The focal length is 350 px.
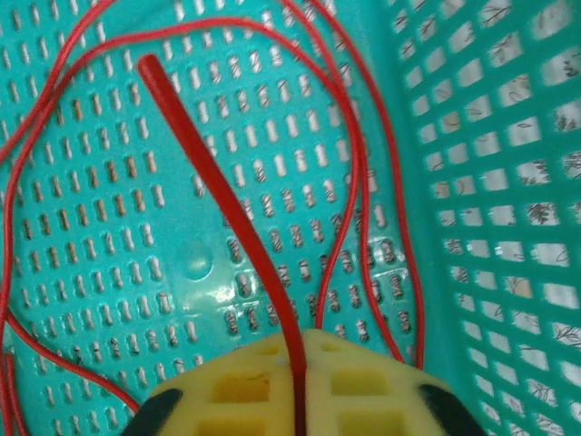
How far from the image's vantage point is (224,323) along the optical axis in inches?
6.04

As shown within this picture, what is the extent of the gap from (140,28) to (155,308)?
122 mm

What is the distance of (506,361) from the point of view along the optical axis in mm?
116

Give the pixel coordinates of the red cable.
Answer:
(234, 228)

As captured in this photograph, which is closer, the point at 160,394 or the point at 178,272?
the point at 160,394

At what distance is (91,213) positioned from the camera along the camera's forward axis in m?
0.155

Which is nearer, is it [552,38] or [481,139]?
[552,38]

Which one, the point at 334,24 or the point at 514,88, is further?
the point at 334,24

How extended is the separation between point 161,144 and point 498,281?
13.9 centimetres

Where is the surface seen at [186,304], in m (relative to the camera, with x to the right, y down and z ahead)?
(-0.047, 0.038, 0.154)

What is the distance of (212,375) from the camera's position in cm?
6.9

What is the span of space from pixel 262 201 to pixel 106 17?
10.5 centimetres

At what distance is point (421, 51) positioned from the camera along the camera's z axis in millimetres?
120

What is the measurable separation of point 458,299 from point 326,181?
0.070 metres

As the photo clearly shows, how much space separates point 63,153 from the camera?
0.155m

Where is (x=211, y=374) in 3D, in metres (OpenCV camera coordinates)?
(-0.016, 0.031, 0.069)

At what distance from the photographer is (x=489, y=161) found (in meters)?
0.101

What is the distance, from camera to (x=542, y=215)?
88 millimetres
